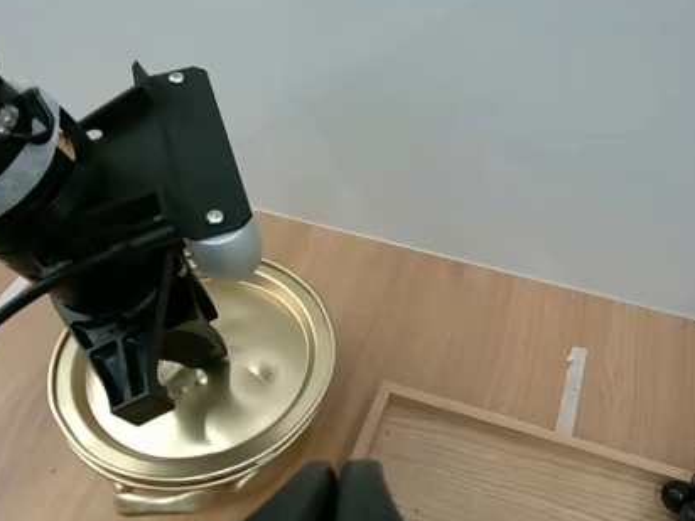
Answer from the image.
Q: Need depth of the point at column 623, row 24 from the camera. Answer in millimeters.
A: 364 millimeters
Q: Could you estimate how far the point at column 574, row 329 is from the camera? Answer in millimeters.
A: 497 millimeters
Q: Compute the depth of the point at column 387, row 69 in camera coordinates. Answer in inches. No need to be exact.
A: 18 inches
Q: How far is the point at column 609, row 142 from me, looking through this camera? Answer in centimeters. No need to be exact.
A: 42 centimeters
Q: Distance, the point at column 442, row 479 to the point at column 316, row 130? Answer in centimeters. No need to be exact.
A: 27 centimeters
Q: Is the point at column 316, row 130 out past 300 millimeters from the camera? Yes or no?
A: yes
